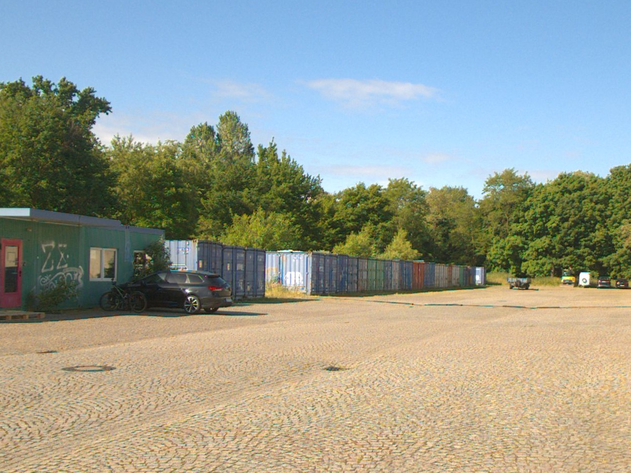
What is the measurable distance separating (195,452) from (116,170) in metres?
70.6

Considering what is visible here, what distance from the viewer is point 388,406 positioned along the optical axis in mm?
9663

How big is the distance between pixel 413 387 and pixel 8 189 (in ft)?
162

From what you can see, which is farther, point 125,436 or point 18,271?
point 18,271

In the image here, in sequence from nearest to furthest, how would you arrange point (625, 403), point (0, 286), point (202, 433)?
point (202, 433), point (625, 403), point (0, 286)

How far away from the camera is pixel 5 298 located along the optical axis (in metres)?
26.0

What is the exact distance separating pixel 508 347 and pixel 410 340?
10.8ft

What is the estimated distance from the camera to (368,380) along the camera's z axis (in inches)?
491

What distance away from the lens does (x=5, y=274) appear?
26.0 metres

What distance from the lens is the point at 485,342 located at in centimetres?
1982

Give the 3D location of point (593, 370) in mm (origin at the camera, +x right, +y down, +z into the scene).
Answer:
(4493, 2071, 13157)

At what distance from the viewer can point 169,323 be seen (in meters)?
25.4

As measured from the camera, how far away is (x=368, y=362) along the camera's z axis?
15460mm

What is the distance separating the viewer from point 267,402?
10272 millimetres

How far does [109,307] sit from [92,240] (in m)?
2.62

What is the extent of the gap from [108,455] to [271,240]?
56825 millimetres

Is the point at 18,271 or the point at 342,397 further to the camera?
the point at 18,271

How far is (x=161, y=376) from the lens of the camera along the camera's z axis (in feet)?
40.8

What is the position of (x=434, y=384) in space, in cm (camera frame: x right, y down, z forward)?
(169, 201, 1172)

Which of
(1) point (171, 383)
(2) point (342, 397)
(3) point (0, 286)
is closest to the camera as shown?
(2) point (342, 397)

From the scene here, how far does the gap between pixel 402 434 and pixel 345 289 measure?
163ft

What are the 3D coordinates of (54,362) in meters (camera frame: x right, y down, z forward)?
(-4.36, 2.02, 14.22)

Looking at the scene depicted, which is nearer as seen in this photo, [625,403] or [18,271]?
[625,403]
